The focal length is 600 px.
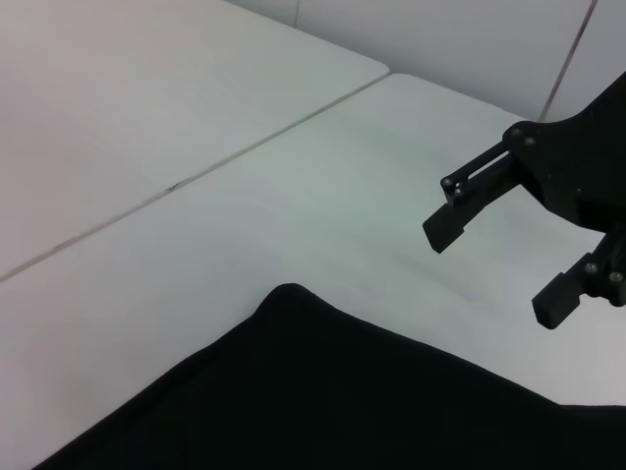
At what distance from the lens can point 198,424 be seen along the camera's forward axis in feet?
0.943

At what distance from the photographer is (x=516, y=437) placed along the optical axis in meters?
0.313

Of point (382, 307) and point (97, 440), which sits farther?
point (382, 307)

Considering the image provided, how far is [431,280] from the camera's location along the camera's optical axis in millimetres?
435

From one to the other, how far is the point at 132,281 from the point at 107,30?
444 mm

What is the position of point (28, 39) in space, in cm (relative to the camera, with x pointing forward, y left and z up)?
(63.8, 30.0, 20.7)

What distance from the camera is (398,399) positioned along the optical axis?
32.0cm

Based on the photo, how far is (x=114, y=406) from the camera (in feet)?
0.976

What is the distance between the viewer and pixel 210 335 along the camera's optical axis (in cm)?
34.8

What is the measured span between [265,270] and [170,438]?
15.0 cm

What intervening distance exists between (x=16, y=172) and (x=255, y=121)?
0.229 m

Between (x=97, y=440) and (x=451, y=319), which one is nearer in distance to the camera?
(x=97, y=440)

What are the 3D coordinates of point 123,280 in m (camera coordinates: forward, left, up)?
(0.371, 0.117, -0.028)

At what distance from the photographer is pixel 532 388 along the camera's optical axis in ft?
1.201

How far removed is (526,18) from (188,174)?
18.83 inches

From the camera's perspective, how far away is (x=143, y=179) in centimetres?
46.7

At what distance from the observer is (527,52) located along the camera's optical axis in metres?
0.744

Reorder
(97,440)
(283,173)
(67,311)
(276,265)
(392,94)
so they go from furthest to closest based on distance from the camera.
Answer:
(392,94) → (283,173) → (276,265) → (67,311) → (97,440)

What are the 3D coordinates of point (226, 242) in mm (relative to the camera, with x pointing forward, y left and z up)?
(424, 61, -5)

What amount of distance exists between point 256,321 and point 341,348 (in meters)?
0.052

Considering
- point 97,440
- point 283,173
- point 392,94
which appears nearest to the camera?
point 97,440

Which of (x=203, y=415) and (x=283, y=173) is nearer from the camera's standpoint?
(x=203, y=415)
